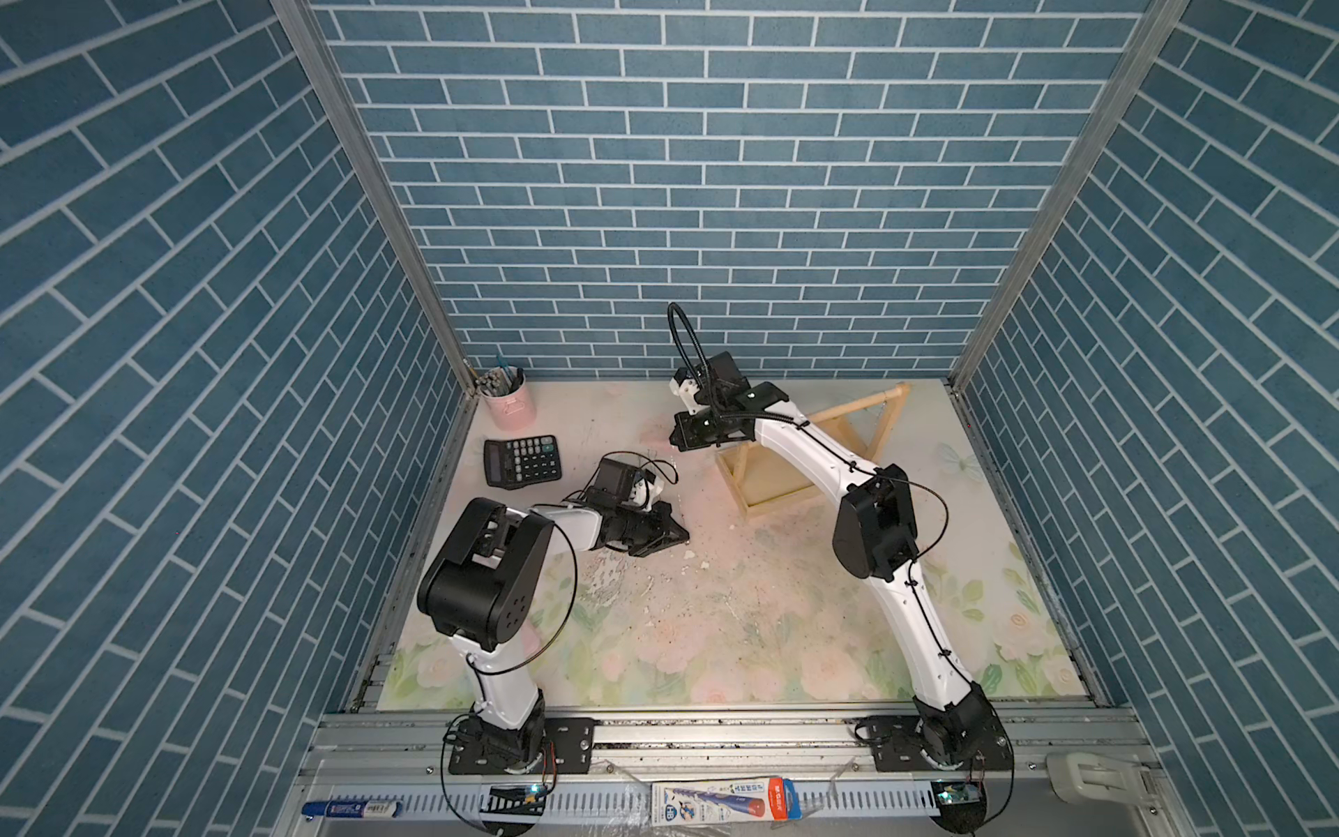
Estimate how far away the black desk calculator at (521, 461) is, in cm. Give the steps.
True size ≈ 14.7 cm
Edge pixels: (484, 466), (558, 456)
Apparent size = √((558 - 484)² + (466 - 456)²) = 75 px
Focal length ≈ 510 px
Distance = focal length × true size / apparent size = 510 × 14.7 / 75 = 100.0 cm
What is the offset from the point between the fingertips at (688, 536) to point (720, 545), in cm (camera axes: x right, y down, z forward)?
5.9, 2.0, 2.1
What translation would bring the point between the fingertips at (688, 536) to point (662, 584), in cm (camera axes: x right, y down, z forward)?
-4.7, 7.9, -2.6
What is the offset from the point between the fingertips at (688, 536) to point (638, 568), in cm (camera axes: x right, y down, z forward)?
-9.1, 5.6, -0.9
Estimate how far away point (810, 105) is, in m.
0.81
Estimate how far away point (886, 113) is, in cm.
81.8
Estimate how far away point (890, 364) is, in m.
1.24
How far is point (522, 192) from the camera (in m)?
0.92
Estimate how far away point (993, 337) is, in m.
1.15
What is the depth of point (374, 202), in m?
0.90
